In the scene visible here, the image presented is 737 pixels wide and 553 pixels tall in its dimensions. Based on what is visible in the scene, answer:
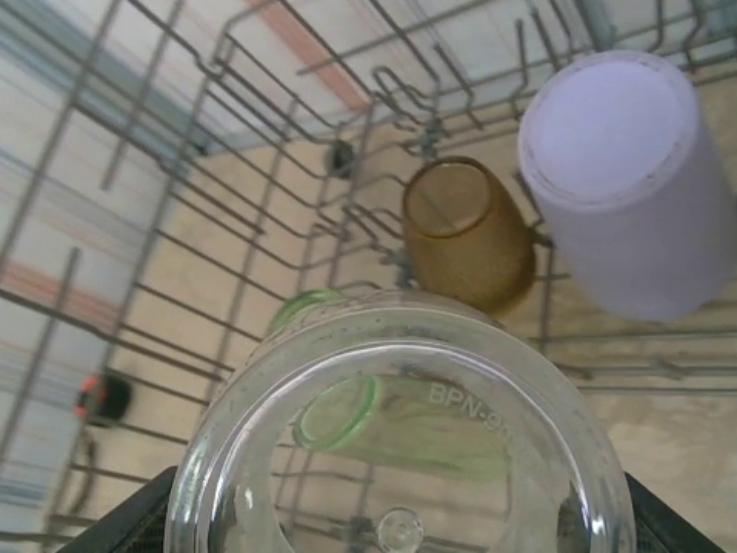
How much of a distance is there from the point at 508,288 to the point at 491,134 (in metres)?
0.155

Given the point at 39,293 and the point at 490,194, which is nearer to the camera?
the point at 490,194

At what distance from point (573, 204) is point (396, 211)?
11.81 inches

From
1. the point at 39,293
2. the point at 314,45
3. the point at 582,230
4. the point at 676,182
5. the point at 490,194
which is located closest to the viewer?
the point at 676,182

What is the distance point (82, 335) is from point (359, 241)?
424 mm

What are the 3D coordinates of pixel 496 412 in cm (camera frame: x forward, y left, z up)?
(8.2, -1.7, -1.8)

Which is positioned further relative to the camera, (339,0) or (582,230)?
(339,0)

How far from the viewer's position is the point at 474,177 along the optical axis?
0.302m

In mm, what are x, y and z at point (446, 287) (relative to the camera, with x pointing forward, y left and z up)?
(321, -42, -6)

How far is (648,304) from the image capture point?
28.0 cm

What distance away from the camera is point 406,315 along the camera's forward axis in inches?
3.33

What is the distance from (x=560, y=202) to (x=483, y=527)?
0.148 meters

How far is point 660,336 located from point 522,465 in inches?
11.25

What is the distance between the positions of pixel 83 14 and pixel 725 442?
706mm

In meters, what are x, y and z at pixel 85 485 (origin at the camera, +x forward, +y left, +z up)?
(0.621, 0.290, -0.215)

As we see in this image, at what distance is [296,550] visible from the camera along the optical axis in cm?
8.7

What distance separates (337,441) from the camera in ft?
0.286

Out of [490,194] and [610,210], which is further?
[490,194]

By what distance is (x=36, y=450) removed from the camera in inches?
27.91

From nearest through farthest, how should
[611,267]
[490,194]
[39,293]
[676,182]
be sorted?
1. [676,182]
2. [611,267]
3. [490,194]
4. [39,293]

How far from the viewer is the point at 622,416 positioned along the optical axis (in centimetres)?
32.8

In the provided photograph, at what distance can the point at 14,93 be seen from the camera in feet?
2.256

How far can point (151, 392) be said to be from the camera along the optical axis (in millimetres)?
624
